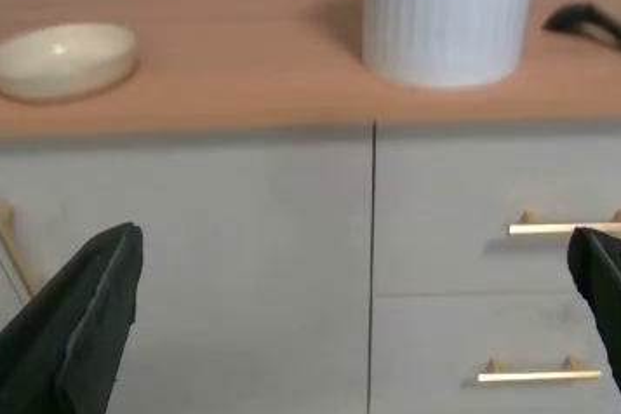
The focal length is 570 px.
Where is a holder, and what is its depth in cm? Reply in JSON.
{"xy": [449, 9], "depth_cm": 42.3}
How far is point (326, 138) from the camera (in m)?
0.478
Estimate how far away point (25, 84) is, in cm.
46.0
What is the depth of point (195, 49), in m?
0.556
